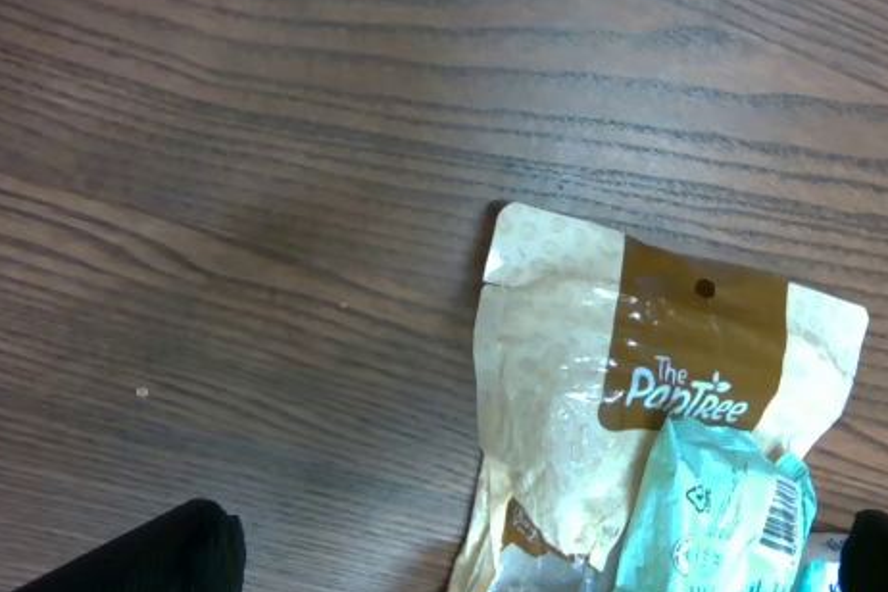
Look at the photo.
<question>Which way should the gripper drift, left or right, to steer clear of the tan pouch?</question>
<answer>left</answer>
<question>Would someone who claims the tan pouch lies right of the image centre be mistaken?</question>
<answer>no</answer>
